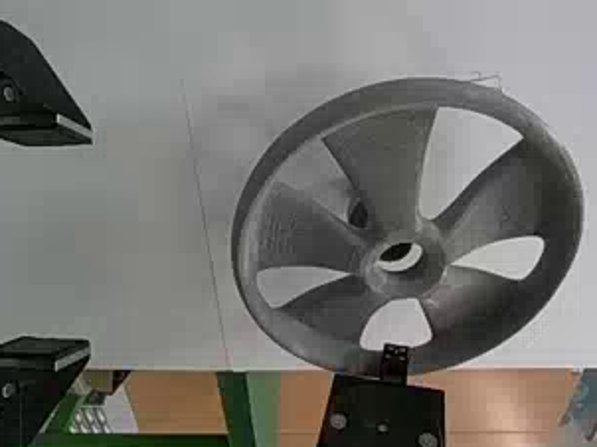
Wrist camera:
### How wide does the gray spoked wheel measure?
27.3 centimeters

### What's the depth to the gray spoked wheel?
35.4 centimeters

